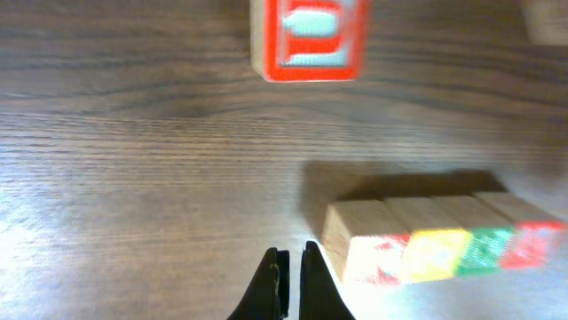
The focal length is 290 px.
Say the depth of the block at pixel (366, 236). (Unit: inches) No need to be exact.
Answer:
5
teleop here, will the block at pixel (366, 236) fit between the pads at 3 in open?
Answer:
yes
